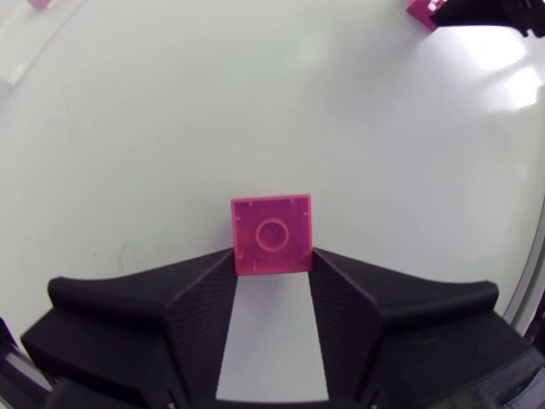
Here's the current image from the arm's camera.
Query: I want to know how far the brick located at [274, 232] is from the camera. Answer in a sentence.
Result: In camera coordinates, the brick located at [274, 232] has a depth of 4 in.
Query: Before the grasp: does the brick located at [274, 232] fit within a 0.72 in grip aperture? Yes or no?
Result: no
